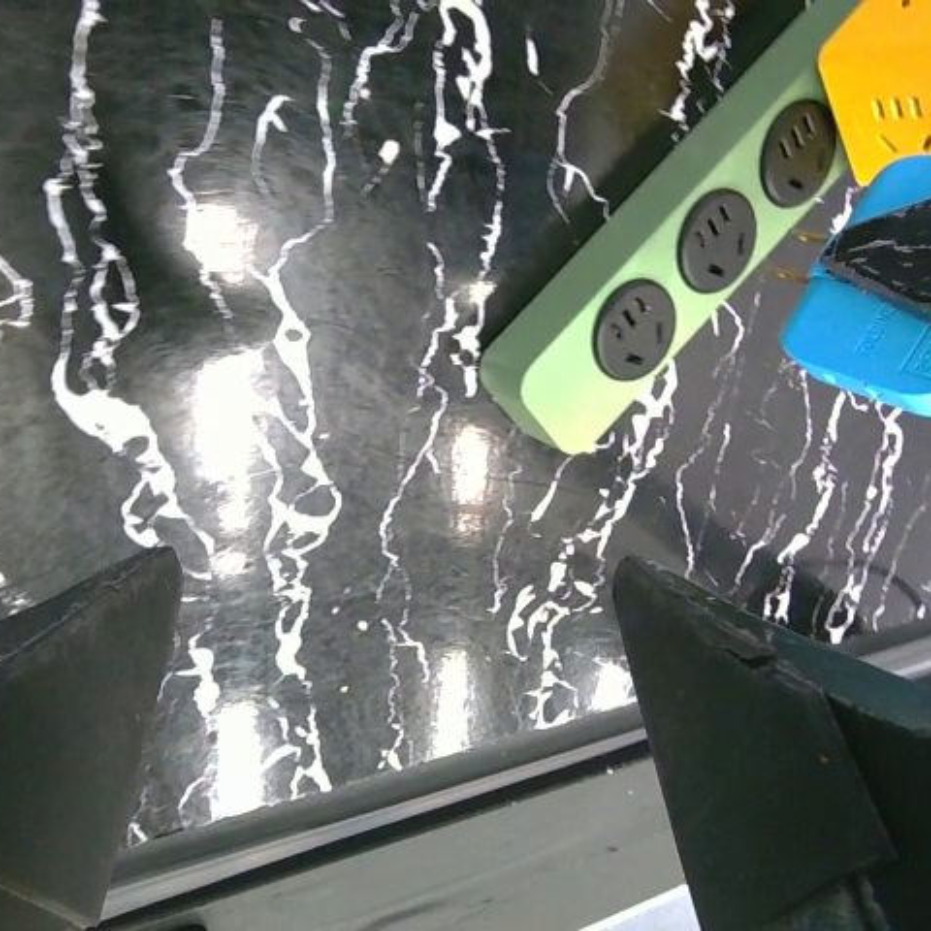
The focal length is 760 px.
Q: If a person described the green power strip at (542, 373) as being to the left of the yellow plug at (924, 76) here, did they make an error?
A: no
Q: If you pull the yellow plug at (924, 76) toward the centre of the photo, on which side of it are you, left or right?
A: left
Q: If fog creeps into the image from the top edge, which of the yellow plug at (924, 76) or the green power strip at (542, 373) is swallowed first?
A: the yellow plug
